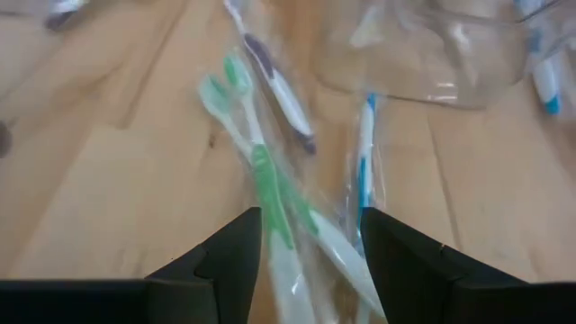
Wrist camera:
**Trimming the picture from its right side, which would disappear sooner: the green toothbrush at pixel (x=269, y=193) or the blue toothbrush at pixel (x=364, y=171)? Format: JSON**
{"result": "the blue toothbrush"}

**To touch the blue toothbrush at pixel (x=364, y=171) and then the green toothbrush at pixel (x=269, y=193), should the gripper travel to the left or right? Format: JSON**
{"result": "left"}

